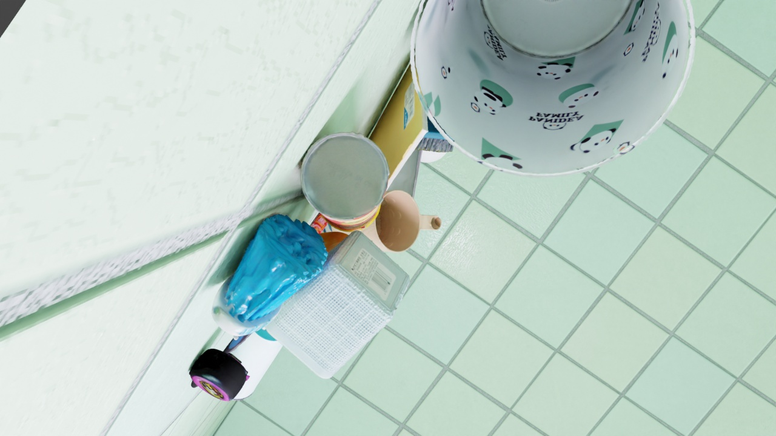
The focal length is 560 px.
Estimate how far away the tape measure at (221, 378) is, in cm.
59.3
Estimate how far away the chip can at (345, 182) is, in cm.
52.9
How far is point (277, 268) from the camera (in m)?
0.504
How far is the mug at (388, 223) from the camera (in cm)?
79.0
